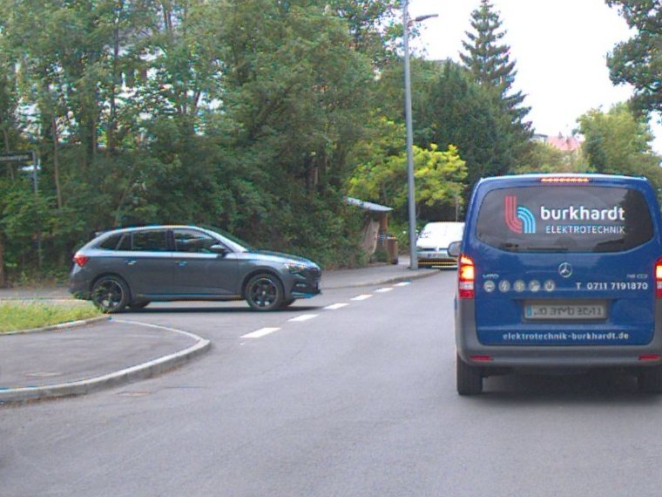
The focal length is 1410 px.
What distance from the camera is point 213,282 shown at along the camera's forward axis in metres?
24.6

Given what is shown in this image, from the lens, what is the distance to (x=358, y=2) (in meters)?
43.7

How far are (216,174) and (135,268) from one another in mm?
11603

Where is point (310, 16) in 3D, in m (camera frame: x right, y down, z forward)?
(-0.55, -6.02, 38.59)

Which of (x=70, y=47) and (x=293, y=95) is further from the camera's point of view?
(x=293, y=95)

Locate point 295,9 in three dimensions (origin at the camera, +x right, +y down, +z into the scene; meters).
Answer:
(-1.04, -6.75, 42.11)

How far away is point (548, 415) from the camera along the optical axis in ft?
36.3

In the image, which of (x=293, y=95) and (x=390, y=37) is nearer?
(x=293, y=95)

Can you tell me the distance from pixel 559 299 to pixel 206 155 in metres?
25.1

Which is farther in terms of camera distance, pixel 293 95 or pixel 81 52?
pixel 293 95

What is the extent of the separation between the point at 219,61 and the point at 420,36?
25.4ft

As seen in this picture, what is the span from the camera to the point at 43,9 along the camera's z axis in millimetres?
33494

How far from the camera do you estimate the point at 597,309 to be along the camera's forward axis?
1143 centimetres

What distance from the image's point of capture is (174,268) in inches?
973

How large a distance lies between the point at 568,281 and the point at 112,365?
5.24 m

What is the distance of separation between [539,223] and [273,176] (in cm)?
2732

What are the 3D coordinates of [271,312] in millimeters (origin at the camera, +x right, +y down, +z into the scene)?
(-1000, 1033, 24457)

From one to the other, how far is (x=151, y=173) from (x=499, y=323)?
23.9 meters

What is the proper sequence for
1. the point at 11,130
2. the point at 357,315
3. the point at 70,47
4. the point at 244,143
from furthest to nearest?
the point at 244,143 → the point at 11,130 → the point at 70,47 → the point at 357,315

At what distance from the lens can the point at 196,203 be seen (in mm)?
36053

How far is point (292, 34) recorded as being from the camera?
3741 centimetres

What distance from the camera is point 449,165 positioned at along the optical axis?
202 ft

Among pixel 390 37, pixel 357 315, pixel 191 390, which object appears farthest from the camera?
pixel 390 37
